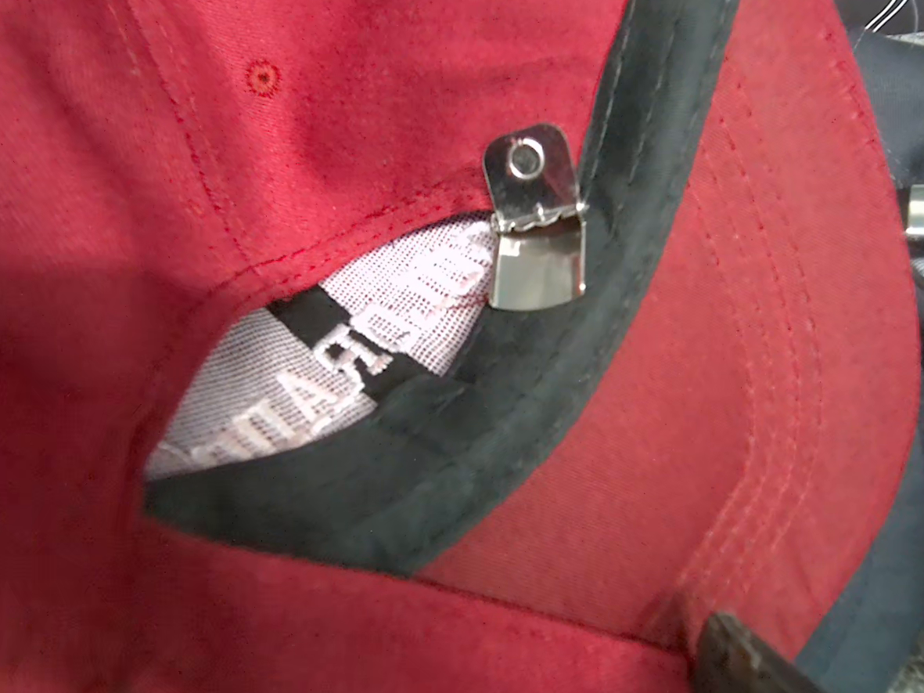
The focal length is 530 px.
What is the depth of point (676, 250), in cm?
10.2
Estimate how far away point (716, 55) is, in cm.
9.6
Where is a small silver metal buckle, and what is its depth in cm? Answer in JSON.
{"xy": [528, 160], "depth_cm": 9.8}
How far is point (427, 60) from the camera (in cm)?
10.6
